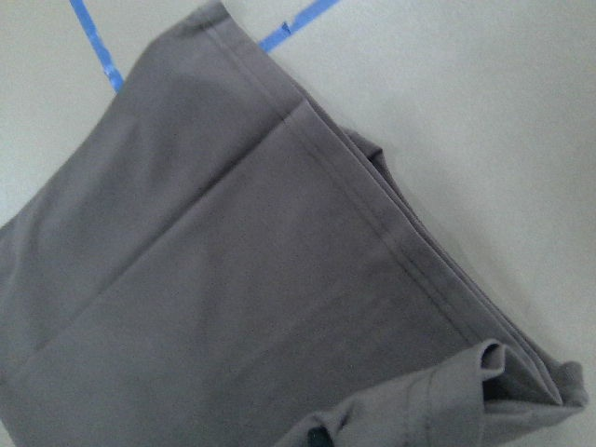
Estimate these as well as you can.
[request] how far away is the point at [293, 244] from the camera in this shot
[reply] Roughly 27.8 cm
[request] Guess how far the point at [557, 288] is from the lens.
[reply] Roughly 23.8 cm
[request] Which is more close to camera, the point at [484, 62] or the point at [86, 190]?
[reply] The point at [484, 62]
[request] camera to the point at [357, 220] distance pls
[reply] Roughly 26.7 cm
[request] I'd like the distance from the camera to the point at [69, 350].
[reply] Roughly 32.3 cm
[request] At what distance from the camera does the point at [416, 107] appear?
[reply] Roughly 26.3 cm
